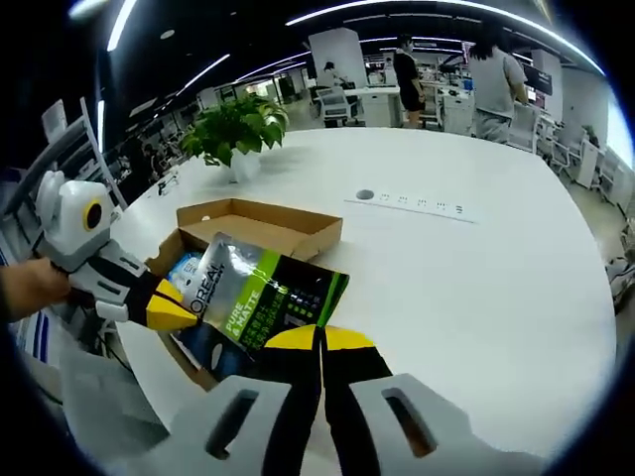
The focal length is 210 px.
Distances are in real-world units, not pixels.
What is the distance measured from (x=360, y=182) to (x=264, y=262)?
0.40 metres

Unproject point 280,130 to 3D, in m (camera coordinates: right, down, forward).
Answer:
(-0.120, -0.332, 0.603)

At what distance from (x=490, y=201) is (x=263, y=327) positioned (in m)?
0.50

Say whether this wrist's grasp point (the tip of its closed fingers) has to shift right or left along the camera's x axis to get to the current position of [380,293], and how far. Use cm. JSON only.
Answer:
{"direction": "right", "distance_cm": 7.5}

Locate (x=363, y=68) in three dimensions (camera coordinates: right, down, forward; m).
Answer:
(1.139, -4.125, 3.917)

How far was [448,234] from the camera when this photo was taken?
31.6cm

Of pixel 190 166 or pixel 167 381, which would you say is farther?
pixel 190 166

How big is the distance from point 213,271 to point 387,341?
208 millimetres

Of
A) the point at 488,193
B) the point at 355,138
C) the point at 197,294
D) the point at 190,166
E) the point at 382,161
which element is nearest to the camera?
the point at 197,294

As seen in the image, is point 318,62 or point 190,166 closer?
point 190,166

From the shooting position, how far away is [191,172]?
107.0cm

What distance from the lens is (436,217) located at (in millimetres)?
355

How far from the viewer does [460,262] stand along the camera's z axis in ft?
0.89

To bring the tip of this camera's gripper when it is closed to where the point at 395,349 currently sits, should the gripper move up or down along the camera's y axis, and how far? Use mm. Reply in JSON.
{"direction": "down", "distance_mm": 81}

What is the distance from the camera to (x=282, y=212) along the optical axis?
1.301 feet

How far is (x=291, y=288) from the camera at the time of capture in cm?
13.8

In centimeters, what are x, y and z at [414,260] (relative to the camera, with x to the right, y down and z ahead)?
(14.9, 4.0, 29.9)

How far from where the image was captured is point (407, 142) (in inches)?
26.13

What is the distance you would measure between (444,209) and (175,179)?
49.11 inches

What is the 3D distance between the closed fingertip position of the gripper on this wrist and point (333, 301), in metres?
0.01

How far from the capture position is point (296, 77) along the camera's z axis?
4.63 meters

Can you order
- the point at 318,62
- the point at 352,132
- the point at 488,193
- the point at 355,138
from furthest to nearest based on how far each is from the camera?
the point at 318,62 → the point at 352,132 → the point at 355,138 → the point at 488,193

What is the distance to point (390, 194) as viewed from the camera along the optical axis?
1.435 ft

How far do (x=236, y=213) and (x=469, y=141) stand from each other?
869 millimetres

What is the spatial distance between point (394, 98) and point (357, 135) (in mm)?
2469

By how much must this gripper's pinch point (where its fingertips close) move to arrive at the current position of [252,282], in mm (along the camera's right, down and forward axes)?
(-61, -19, 23)

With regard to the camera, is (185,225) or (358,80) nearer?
(185,225)
